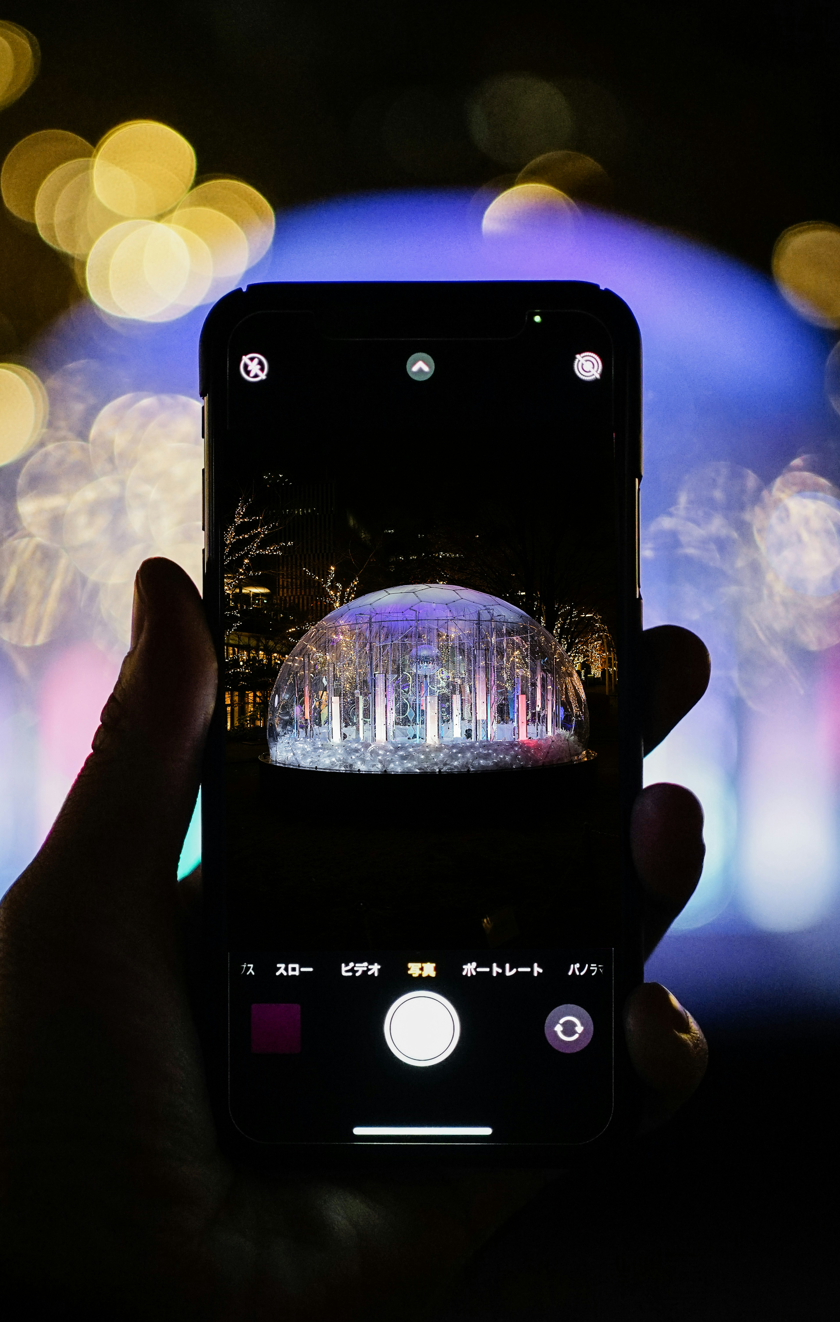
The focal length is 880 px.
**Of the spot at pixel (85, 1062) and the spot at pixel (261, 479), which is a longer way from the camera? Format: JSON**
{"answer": "spot at pixel (261, 479)"}

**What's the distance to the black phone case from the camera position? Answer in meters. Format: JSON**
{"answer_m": 0.150}

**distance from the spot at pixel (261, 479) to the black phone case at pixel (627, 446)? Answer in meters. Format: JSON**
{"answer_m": 0.064}

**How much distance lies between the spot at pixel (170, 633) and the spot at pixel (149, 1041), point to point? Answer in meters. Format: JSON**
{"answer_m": 0.064}

